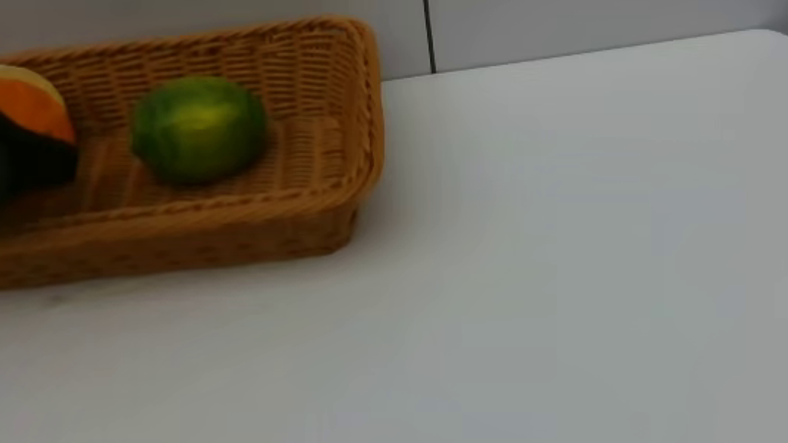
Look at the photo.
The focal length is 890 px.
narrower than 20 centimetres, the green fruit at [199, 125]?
yes
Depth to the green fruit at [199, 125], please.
The camera is 54.6 centimetres from the green fruit at [199, 125].
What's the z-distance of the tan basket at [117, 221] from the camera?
The tan basket at [117, 221] sits about 49.2 centimetres away.
